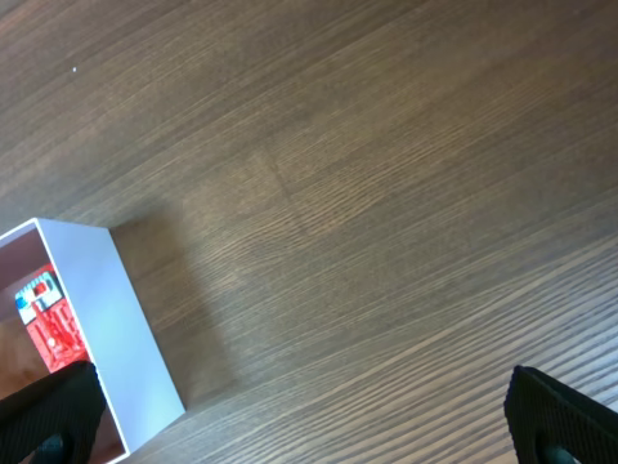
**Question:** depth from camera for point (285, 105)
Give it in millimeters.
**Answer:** 389 mm from the camera.

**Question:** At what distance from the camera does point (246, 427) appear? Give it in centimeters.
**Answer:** It's roughly 37 cm from the lens.

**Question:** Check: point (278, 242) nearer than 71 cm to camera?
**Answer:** yep

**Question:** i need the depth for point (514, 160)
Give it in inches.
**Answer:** Close to 14 in.

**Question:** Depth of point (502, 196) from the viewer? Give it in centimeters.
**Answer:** Its depth is about 35 cm.

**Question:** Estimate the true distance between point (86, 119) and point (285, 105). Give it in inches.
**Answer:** roughly 8 in

